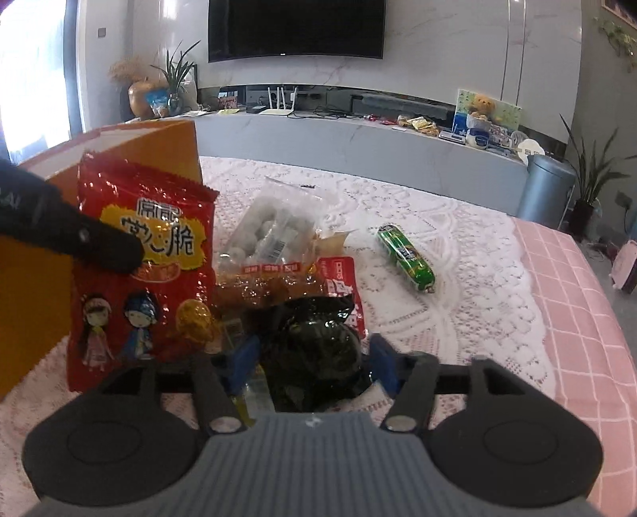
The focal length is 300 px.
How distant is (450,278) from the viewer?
252mm

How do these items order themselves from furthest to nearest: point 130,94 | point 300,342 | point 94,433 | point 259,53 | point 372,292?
point 130,94 → point 259,53 → point 372,292 → point 300,342 → point 94,433

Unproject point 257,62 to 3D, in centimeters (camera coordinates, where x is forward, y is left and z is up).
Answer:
(162.9, 37.4, 137.8)

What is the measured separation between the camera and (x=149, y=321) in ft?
0.45

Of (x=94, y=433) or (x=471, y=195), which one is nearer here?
(x=94, y=433)

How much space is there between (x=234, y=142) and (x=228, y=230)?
1704mm

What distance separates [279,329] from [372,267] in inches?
5.50

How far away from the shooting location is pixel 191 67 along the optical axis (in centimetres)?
176.0

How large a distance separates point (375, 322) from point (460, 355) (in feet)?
0.22

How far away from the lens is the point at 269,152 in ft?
5.64

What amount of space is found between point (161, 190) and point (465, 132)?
1731 millimetres

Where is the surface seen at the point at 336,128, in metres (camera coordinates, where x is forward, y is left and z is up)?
(1.492, -0.124, 0.759)

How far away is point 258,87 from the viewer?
175.1cm

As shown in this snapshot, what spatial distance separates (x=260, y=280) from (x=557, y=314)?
273mm

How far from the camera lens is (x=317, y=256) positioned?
0.23 metres

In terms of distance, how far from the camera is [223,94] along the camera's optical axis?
186.7cm

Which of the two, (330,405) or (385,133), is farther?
(385,133)

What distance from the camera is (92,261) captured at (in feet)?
0.33

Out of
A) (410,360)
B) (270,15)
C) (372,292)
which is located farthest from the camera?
(270,15)

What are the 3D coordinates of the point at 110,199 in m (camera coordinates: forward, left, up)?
(0.121, 0.101, 0.034)

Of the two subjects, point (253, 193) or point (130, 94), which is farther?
point (130, 94)

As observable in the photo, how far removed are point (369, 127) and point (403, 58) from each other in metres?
0.51

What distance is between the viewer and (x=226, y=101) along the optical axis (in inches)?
74.68
